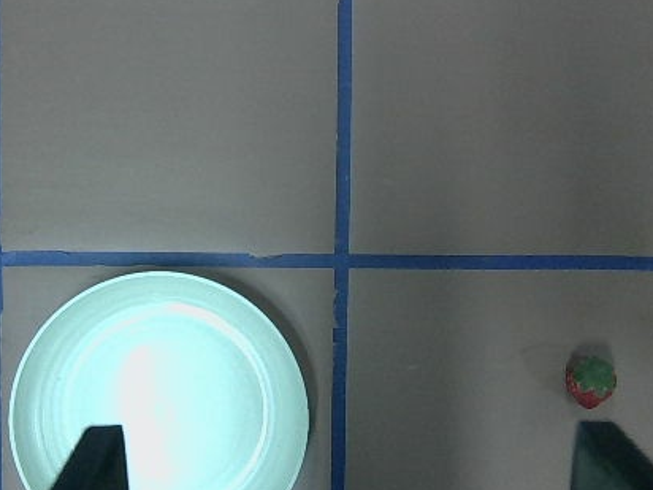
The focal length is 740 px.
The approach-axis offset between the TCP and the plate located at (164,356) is 13.1 inches.
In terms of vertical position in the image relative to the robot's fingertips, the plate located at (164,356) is further up.
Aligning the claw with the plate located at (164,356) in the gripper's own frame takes 4.3 inches to the left and 3.6 inches down.
